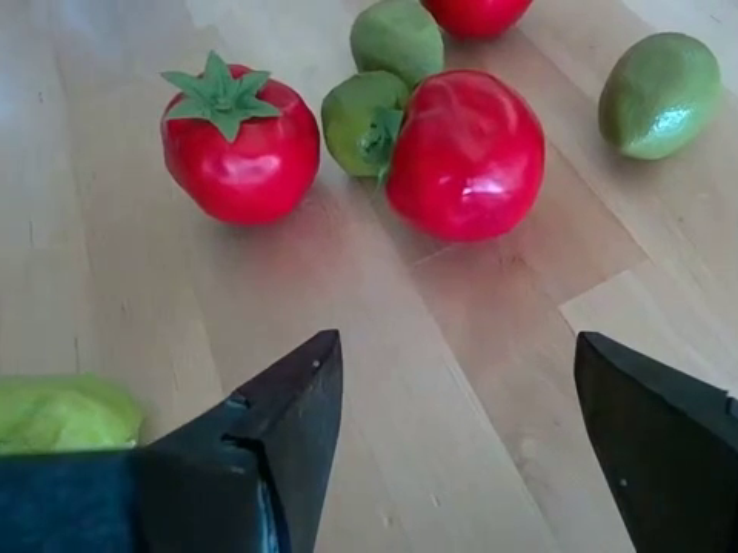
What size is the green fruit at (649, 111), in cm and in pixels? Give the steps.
True size ≈ 5.9 cm
Endpoints: (622, 153), (697, 40)
Size in pixels = √((697 − 622)² + (153 − 40)²) = 136 px
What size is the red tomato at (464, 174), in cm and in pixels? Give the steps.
True size ≈ 6.4 cm
Endpoints: (444, 239), (494, 79)
Size in pixels = √((494 − 444)² + (239 − 79)²) = 168 px
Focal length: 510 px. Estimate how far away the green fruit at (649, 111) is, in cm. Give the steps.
Depth = focal length × true size ÷ size in pixels = 510 × 5.9 ÷ 136 = 22.1 cm
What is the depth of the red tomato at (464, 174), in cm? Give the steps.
Depth = focal length × true size ÷ size in pixels = 510 × 6.4 ÷ 168 = 19.4 cm
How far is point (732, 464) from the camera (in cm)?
6.5
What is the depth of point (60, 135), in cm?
30.1
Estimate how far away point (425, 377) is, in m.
0.201
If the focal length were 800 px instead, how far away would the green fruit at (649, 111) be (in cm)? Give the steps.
Depth = focal length × true size ÷ size in pixels = 800 × 5.9 ÷ 136 = 34.7 cm
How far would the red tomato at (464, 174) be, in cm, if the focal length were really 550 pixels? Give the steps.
Depth = focal length × true size ÷ size in pixels = 550 × 6.4 ÷ 168 = 21.0 cm
